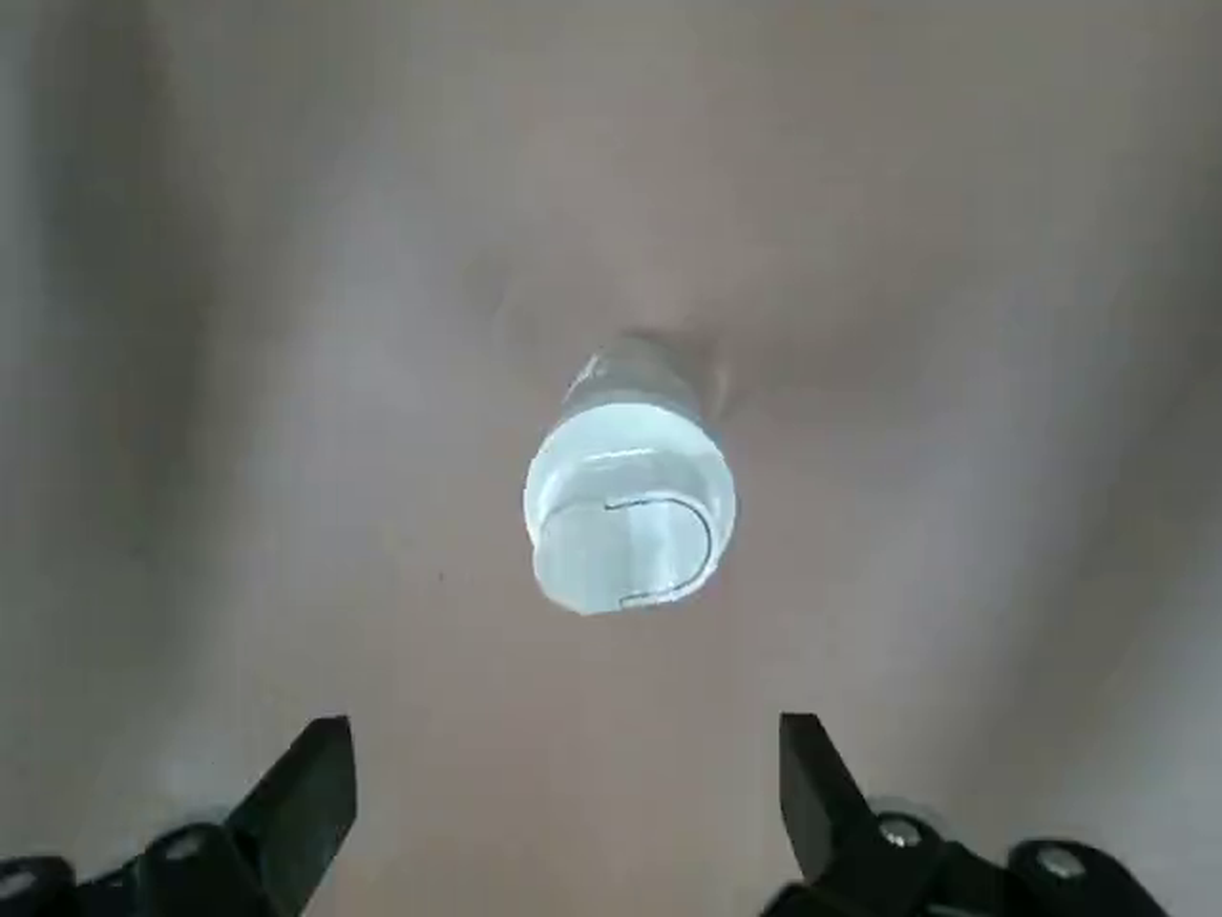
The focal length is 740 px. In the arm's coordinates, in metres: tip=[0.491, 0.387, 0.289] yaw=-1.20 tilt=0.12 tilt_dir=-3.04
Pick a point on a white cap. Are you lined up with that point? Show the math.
White cap: pixel (627, 499)
Going straight down, the gripper lands at: (615, 443)
Gap right in the image ≈ 0.012 m
Gap up in the image ≈ 0.038 m, ignoring height (the point only appears below the landing spot because of the viewpoint)
Image right, in the arm's axes = (cos(yaw), sin(yaw)) = (cos(-1.20), sin(-1.20)) = (0.362, -0.932)
Image up, in the arm's axes = (-sin(yaw), cos(yaw)) = (0.932, 0.362)
Move = gap right * image right + gap up * image up = 0.012 * (0.362, -0.932) + 0.038 * (0.932, 0.362) = (0.040, 0.003) m
Target = tip + move = (0.491, 0.387) + (0.040, 0.003) = (0.531, 0.390) m
Distance to move = sqrt(0.040^2 + 0.003^2) = 0.040 m
Lined up (within 0.02 m)? 0.040 >= 0.02, so no
